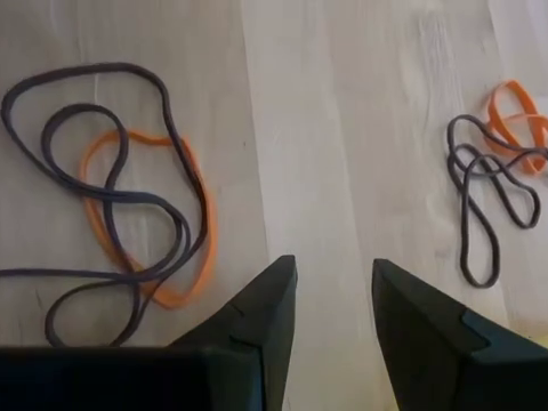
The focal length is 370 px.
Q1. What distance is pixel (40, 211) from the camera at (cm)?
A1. The depth is 13.4 centimeters.

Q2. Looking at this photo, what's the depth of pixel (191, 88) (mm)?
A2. 163 millimeters.

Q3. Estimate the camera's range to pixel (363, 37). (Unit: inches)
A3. About 8.1 inches from the camera.

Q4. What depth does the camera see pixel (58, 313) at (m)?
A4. Roughly 0.130 meters from the viewpoint.

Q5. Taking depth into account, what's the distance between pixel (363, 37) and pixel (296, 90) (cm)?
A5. It comes to 6.0 centimeters.

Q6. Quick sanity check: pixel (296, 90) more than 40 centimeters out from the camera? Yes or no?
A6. no

